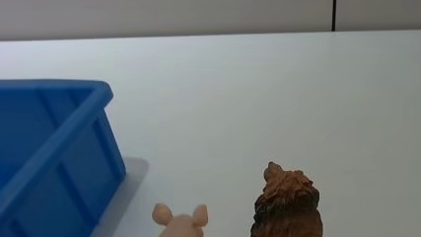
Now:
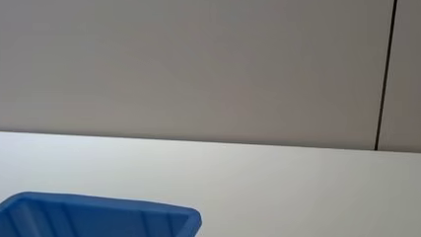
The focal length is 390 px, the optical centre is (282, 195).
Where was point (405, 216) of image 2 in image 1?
[363, 92]
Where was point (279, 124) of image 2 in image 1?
[221, 9]
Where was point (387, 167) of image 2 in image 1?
[344, 46]
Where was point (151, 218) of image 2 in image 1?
[52, 97]
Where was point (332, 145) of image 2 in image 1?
[284, 31]
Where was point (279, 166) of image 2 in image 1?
[223, 54]
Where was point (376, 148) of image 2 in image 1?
[333, 29]
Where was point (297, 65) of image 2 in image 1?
out of view
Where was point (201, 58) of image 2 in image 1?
out of view
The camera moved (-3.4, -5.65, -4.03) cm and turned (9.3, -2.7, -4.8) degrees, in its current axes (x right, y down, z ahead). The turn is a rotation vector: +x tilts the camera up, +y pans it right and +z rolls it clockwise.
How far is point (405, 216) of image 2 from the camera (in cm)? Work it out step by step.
In image 1: (363, 92)
Lens distortion: small
With the camera's turn undone = (363, 92) rotated by (-9.3, 2.7, 4.8) degrees = (385, 164)
Shift in y = 164 - 216 = -52 px
Pixels from centre = 164 - 195 = -31 px
Depth = (focal length * move down - pixels from centre * move ahead) / shift = (390 * (-5.65) - (-31) * (-4.03)) / (-52) = (-2203.5 - 124.93) / (-52) = -2328.43 / (-52) = 44.8 cm
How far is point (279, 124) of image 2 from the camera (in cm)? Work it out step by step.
In image 1: (221, 9)
Lens distortion: small
With the camera's turn undone = (221, 9) rotated by (-9.3, 2.7, 4.8) degrees = (255, 79)
Shift in y = 79 - 124 = -45 px
Pixels from centre = 79 - 195 = -116 px
Depth = (focal length * move down - pixels from centre * move ahead) / shift = (390 * (-5.65) - (-116) * (-4.03)) / (-45) = (-2203.5 - 467.48) / (-45) = -2670.98 / (-45) = 59.4 cm
